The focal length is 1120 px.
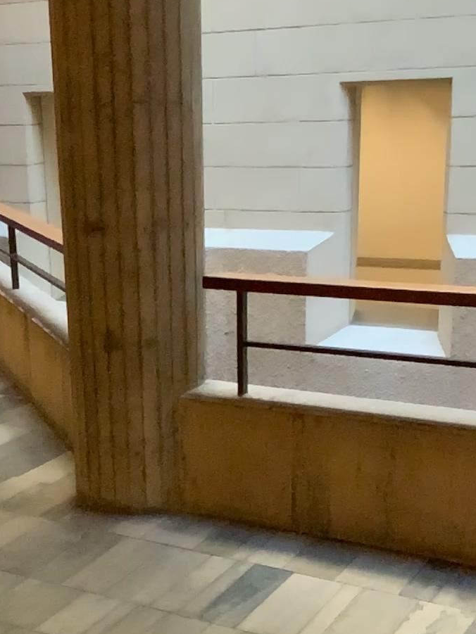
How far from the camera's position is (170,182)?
4.07 m

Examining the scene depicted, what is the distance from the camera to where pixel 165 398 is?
13.8 feet

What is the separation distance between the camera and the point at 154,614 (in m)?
3.45

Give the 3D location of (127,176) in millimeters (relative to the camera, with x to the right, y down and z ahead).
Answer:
(-390, -493, 4003)

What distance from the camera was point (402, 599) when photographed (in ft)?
11.7

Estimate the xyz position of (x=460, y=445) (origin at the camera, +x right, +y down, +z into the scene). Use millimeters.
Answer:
(742, 435, 3814)

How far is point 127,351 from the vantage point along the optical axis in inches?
163

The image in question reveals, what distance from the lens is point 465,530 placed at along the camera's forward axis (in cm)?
381

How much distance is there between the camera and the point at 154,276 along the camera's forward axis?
408cm

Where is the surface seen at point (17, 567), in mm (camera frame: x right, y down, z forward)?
(-762, 866, 3786)

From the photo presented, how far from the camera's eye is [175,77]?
13.2 ft

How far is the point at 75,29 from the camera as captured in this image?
12.9 ft
